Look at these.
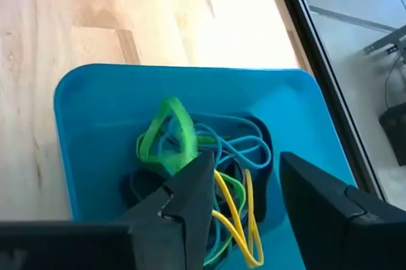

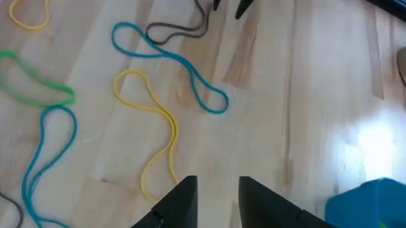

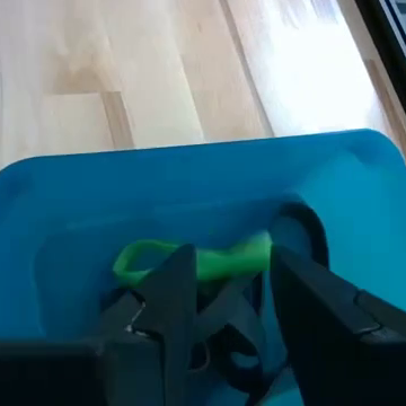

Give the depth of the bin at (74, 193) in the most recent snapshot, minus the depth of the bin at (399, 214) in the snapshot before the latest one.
-16.1 cm
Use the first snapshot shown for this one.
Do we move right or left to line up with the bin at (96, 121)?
Left
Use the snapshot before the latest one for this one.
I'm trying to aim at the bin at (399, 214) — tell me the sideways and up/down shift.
Right 21.9 cm / down 12.8 cm
